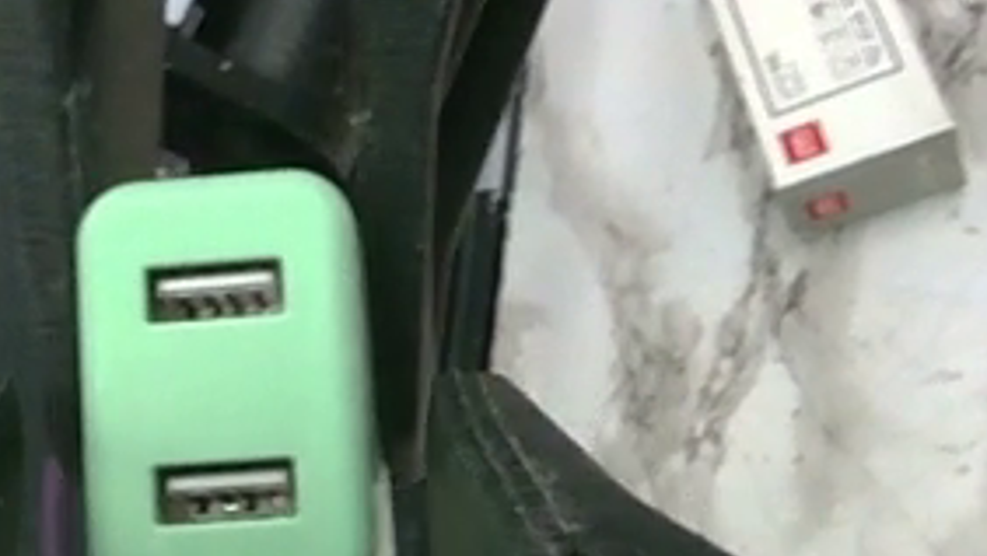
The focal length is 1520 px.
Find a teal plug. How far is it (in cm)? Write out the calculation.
Position in the image: (229, 428)
Endpoints: (82, 411), (368, 385)
Apparent span = √((368 − 82)² + (411 − 385)²) = 287 px
Physical span ≈ 2.5 cm
Distance = focal length × physical span / apparent span = 1520 × 2.5 / 287 = 13.2 cm
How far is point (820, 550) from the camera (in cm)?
43.8
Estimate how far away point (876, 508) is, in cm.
43.6
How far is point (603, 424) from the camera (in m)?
0.490
